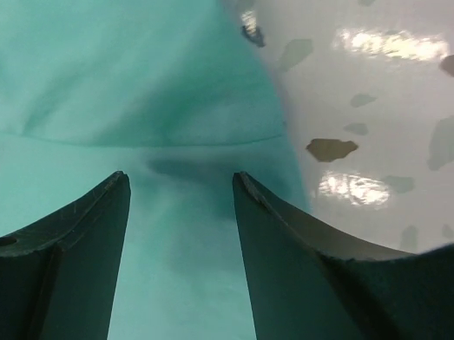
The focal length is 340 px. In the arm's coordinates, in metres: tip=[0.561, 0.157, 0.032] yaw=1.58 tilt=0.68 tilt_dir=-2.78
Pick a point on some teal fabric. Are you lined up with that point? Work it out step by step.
Teal fabric: at (82, 55)
Going straight down, the gripper lands at: (186, 169)
Offset right in the picture ≈ -0.050 m
Offset up in the picture ≈ 0.052 m
Picture right, in the arm's axes = (cos(yaw), sin(yaw)) = (cos(1.58), sin(1.58)) = (-0.009, 1.000)
Picture up, in the arm's axes = (-sin(yaw), cos(yaw)) = (-1.000, -0.009)
Move = offset right × picture right + offset up × picture up = -0.050 × (-0.009, 1.000) + 0.052 × (-1.000, -0.009) = (-0.052, -0.050) m
New position = tip + move = (0.561, 0.157) + (-0.052, -0.050) = (0.509, 0.107) m
Length of the move = √((-0.052)² + (-0.050)²) = 0.072 m
Lined up (within 0.02 m)? 0.072 ≥ 0.02, so no
